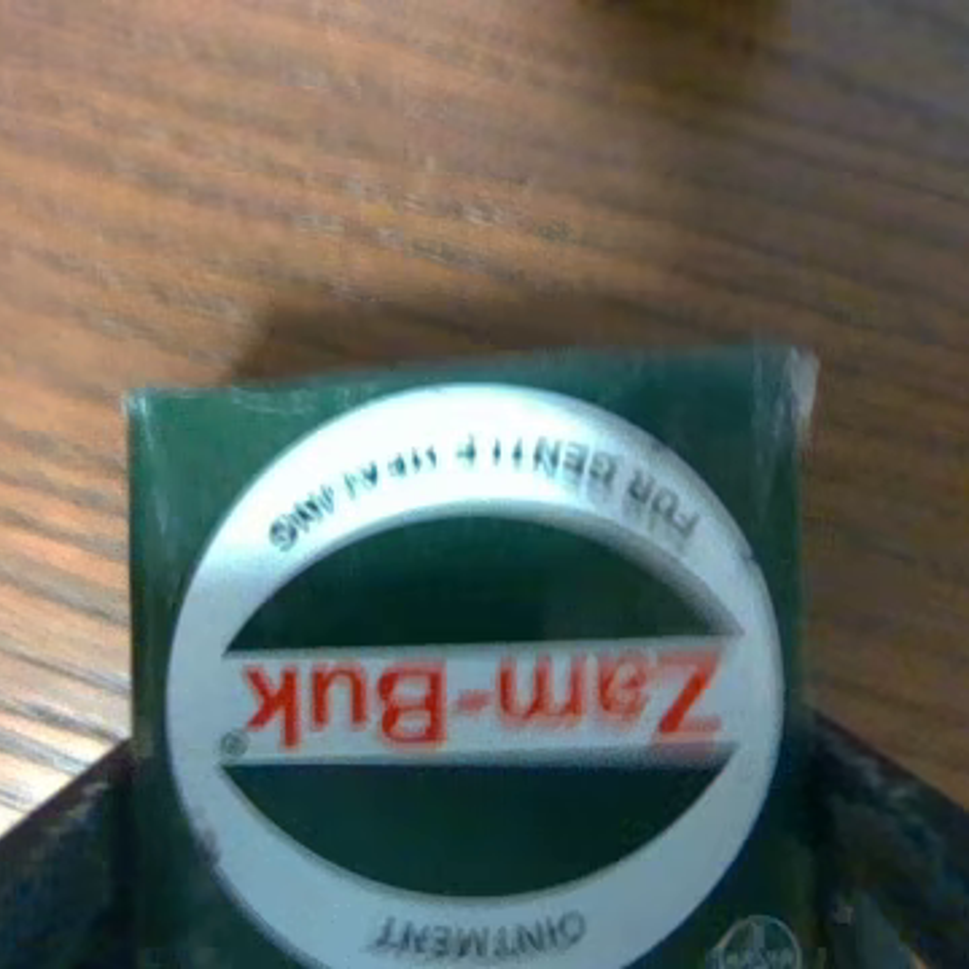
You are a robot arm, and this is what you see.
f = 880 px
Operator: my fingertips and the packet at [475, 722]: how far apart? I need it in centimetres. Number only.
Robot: 2.5
